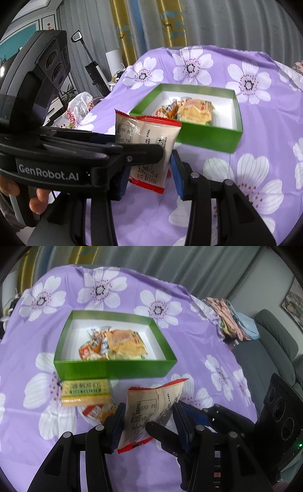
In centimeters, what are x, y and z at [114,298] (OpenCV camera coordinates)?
(-15.9, -34.4, 42.3)

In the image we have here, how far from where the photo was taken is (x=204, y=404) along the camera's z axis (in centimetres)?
32.4

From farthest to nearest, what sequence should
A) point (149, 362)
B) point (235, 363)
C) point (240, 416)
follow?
point (235, 363) → point (149, 362) → point (240, 416)

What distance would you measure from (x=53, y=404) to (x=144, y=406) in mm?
199

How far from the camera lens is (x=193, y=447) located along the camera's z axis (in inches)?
2.48

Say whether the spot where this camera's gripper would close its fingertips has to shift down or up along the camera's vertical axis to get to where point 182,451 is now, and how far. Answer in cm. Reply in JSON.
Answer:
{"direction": "down", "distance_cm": 2.7}

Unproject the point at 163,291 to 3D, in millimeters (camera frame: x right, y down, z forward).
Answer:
(63, -418, 467)

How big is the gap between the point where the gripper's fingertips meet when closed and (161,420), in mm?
23

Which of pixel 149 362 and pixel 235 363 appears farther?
pixel 235 363

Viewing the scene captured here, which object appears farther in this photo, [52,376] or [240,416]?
[52,376]

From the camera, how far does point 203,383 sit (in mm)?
385

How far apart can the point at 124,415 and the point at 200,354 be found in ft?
1.59

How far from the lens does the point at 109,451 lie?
0.205ft

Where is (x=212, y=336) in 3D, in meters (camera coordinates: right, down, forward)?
(0.402, -0.251, 0.656)

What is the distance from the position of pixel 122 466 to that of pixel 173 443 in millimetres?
144

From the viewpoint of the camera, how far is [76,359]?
24.6 cm

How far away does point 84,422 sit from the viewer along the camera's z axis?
17.9 centimetres

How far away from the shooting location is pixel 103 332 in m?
0.27

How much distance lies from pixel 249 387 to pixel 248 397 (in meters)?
0.07

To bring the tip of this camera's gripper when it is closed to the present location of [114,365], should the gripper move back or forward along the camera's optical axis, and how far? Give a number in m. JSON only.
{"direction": "forward", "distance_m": 0.084}

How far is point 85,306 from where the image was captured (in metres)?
0.40

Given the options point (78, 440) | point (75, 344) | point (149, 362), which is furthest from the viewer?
point (75, 344)

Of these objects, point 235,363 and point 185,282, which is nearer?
point 235,363

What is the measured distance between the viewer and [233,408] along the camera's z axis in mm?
389

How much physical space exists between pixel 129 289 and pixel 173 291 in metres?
0.21

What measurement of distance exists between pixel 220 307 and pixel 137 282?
1.905 feet

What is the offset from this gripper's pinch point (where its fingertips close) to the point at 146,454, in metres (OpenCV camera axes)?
(-0.008, 0.116, 0.056)
